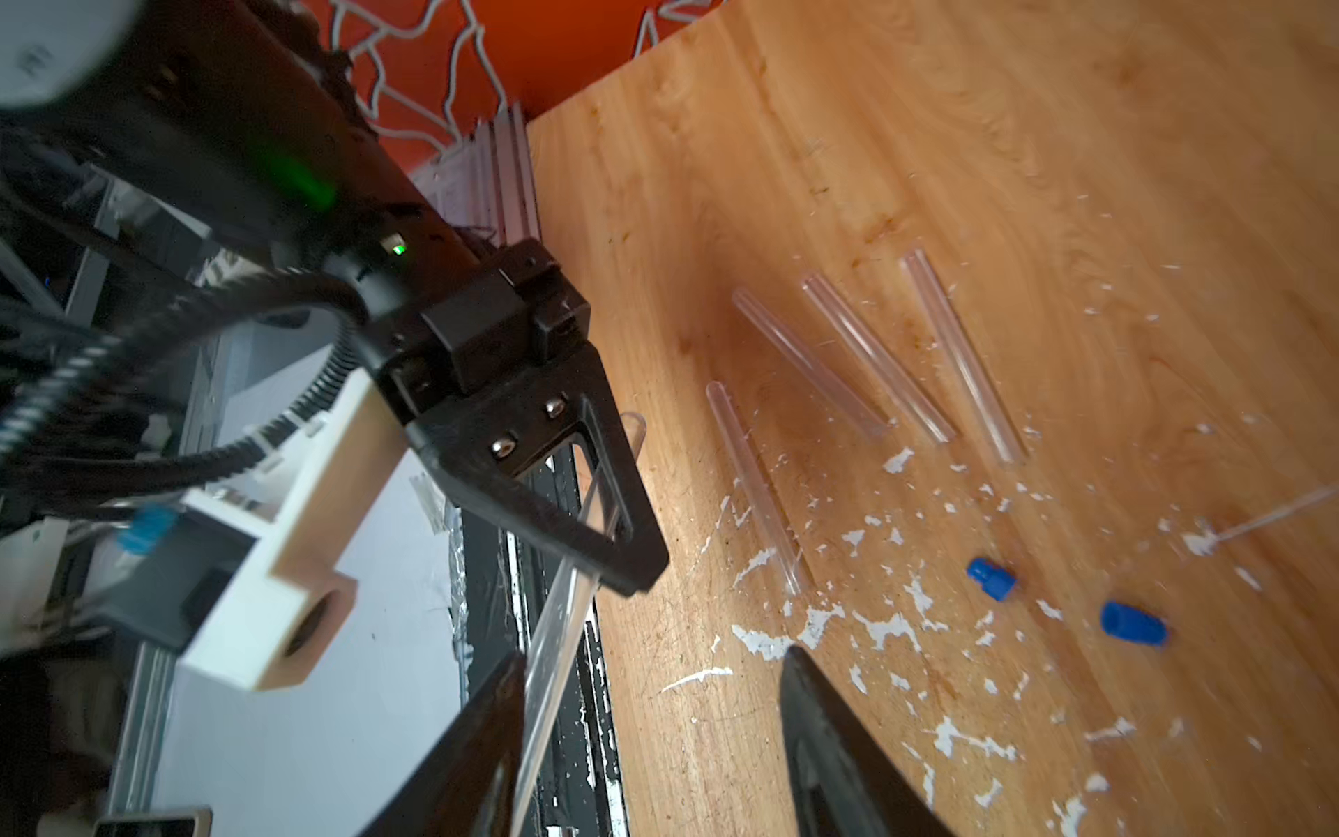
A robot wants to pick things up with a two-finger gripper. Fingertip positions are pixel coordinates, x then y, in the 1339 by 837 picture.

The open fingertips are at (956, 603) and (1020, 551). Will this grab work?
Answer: Yes

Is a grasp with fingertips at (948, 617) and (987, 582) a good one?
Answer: No

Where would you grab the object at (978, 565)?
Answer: [[961, 598], [1015, 557]]

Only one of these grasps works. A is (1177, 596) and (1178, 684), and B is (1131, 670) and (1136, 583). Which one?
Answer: B

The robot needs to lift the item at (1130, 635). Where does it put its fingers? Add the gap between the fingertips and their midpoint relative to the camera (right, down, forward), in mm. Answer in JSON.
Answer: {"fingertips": [[1130, 668], [1135, 585]], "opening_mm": 39, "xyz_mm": [244, 103, 238]}

